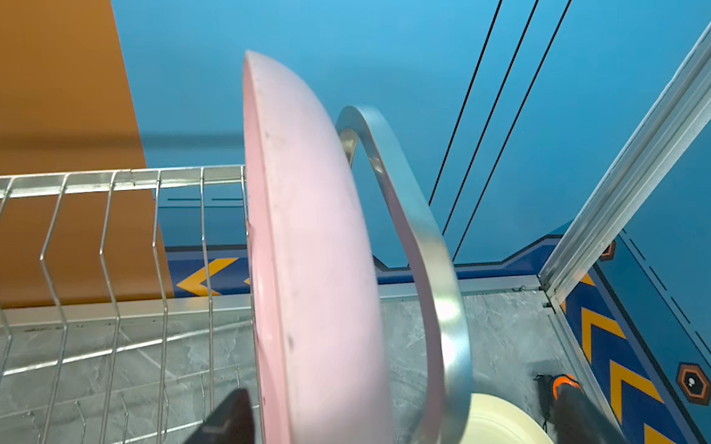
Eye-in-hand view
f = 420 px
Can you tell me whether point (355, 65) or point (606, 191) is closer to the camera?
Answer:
Point (355, 65)
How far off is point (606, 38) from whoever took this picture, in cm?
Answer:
39.7cm
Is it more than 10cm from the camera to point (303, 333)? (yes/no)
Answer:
No
